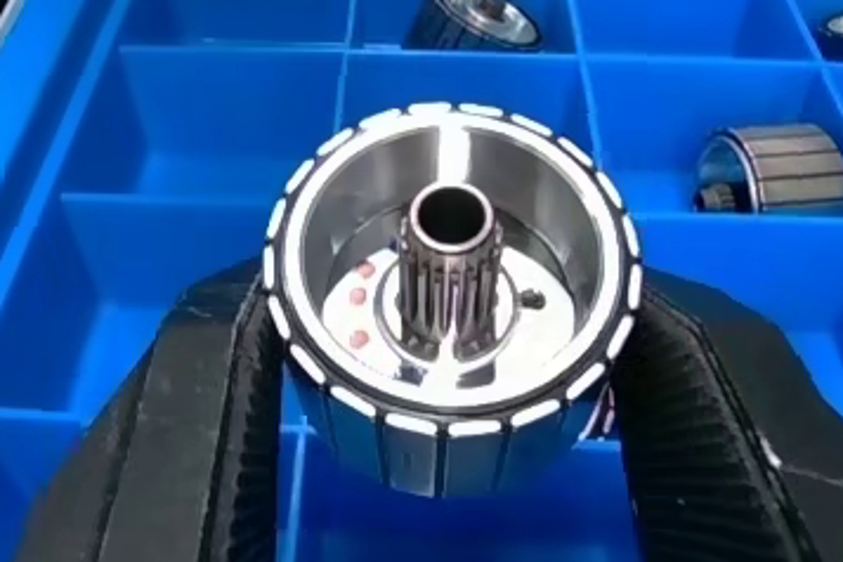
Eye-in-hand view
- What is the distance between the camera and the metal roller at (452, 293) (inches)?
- 3.2 in
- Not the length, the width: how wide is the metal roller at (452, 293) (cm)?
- 3.3 cm
